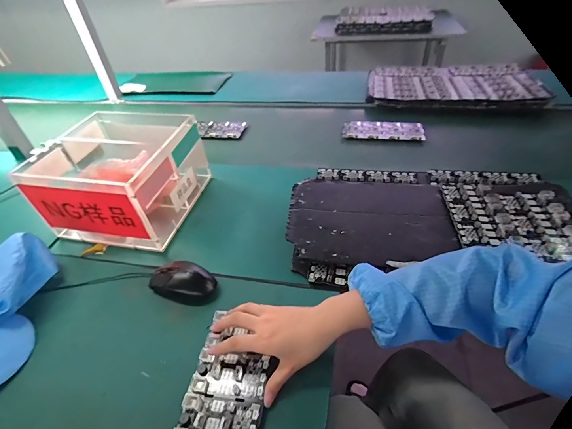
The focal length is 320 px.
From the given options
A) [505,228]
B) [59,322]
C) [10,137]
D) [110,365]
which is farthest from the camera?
[10,137]

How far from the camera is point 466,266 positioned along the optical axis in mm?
354

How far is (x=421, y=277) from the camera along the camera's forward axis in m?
0.370

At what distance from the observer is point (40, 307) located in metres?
0.507

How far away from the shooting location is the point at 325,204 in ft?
2.093

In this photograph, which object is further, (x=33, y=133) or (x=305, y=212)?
(x=33, y=133)

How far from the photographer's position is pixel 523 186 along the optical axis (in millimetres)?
626

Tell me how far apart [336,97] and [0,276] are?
0.983 metres

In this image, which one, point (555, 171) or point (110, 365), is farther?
point (555, 171)

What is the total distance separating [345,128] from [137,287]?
0.694m

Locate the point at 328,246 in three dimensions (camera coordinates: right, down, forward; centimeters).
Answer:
(7.4, 5.6, 55.4)

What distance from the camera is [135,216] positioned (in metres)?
0.563

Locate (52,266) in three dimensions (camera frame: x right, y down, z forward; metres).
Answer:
(-0.402, 0.089, 0.547)

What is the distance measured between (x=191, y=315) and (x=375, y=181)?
475 mm

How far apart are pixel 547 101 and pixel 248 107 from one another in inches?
33.86

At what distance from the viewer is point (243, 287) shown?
518mm

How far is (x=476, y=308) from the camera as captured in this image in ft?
1.145

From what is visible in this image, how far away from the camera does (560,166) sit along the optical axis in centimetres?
66.1

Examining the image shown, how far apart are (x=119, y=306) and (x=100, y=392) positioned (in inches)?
5.36

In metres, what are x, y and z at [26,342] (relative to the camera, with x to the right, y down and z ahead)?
(-0.371, 0.184, 0.456)

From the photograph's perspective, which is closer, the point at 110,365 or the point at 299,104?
the point at 110,365

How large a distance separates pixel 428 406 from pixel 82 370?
57.8cm

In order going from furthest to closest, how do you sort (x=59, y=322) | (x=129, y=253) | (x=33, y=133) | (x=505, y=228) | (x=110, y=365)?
(x=33, y=133) > (x=129, y=253) > (x=505, y=228) > (x=59, y=322) > (x=110, y=365)
